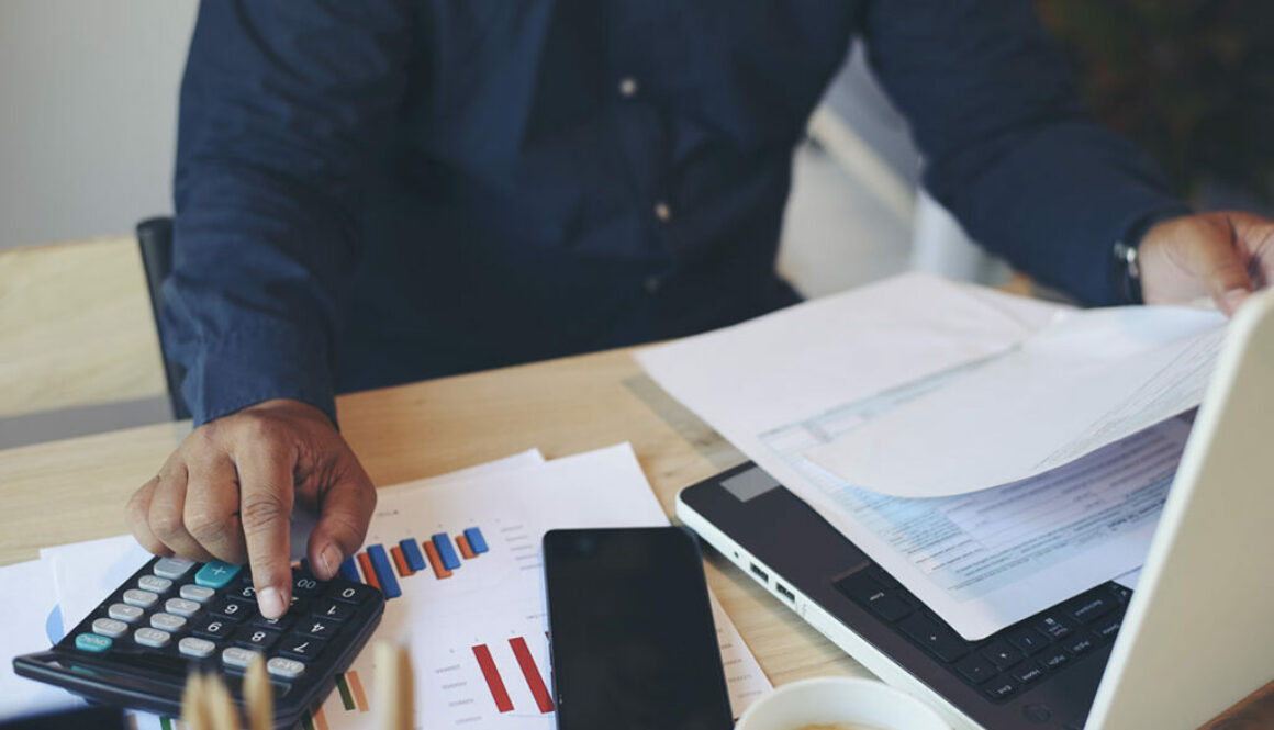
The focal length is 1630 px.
**Question:** Tell me how far into the scene the white coffee cup sits, measured from the camera. (Unit: inches) Round it.
**Answer:** 26

**Question:** How far from the laptop keyboard at (1002,648) is the white coffee cup at (838,707), in inches? Round it.
**Answer:** 4

